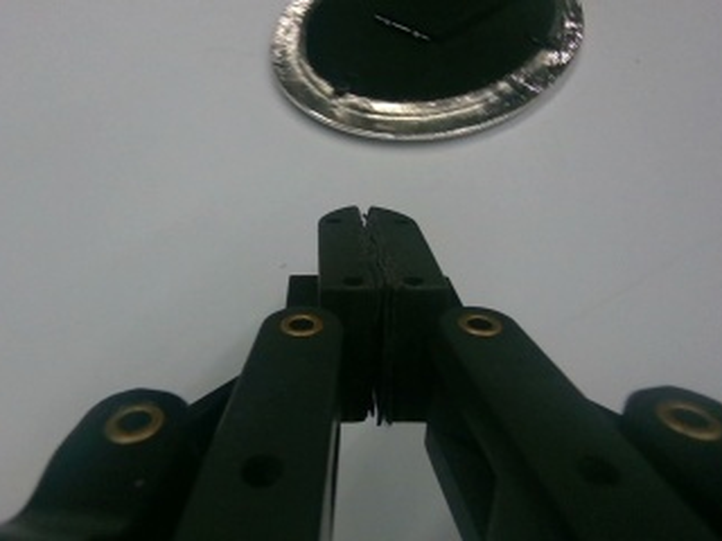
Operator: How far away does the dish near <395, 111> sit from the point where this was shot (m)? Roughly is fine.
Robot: The depth is 0.19 metres.
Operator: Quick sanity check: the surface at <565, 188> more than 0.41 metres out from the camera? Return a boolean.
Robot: False
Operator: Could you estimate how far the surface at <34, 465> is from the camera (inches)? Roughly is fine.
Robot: 4 inches.
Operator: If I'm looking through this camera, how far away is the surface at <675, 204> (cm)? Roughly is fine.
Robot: Depth: 18 centimetres.
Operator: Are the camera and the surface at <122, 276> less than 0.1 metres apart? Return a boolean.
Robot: False
